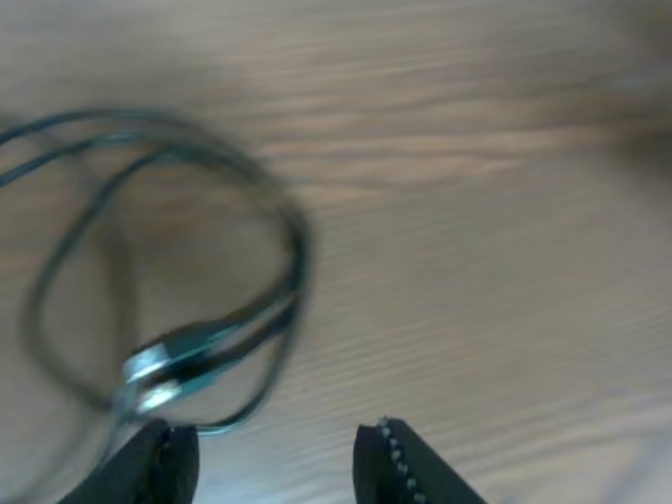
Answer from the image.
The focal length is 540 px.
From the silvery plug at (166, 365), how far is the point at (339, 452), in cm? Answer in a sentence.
The actual distance between the silvery plug at (166, 365) and the point at (339, 452) is close to 9.8 cm.

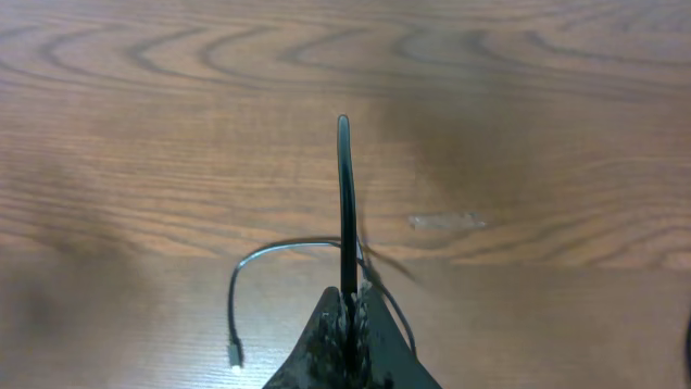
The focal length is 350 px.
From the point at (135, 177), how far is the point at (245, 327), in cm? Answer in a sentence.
The actual distance between the point at (135, 177) and the point at (245, 327) is close to 21.1 cm.

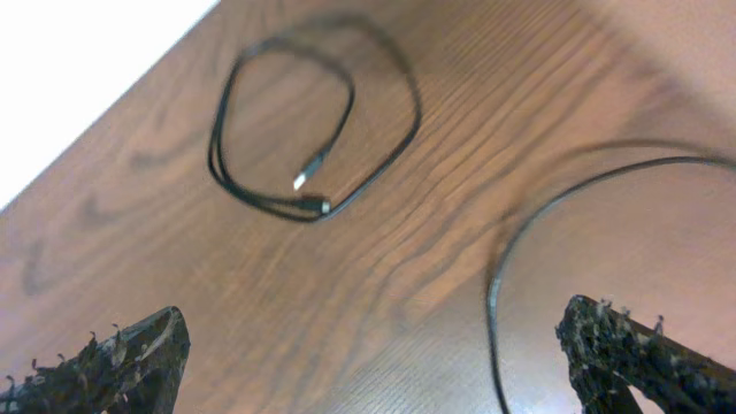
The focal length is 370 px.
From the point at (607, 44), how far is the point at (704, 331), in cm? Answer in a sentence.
The actual distance between the point at (607, 44) and the point at (704, 331) is close to 22.2 cm.

